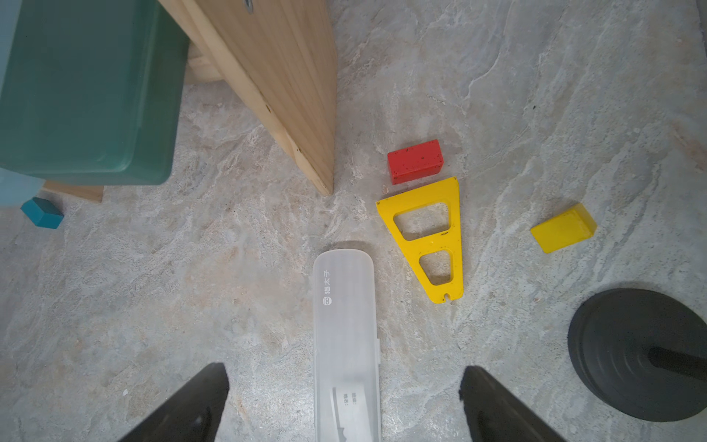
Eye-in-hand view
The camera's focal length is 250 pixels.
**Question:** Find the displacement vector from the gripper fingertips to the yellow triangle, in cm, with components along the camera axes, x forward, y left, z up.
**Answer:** (19.5, -11.7, 9.8)

